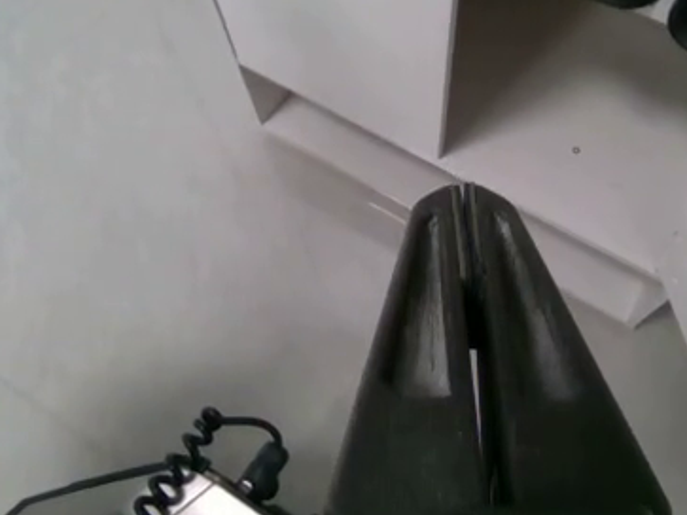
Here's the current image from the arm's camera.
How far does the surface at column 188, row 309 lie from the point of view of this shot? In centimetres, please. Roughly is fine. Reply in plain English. It's about 85 centimeters away.
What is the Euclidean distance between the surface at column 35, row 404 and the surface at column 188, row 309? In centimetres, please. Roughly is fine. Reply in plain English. Around 22 centimeters, point to point.
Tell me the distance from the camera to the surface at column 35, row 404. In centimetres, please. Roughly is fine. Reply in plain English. The camera is 83 centimeters from the surface at column 35, row 404.
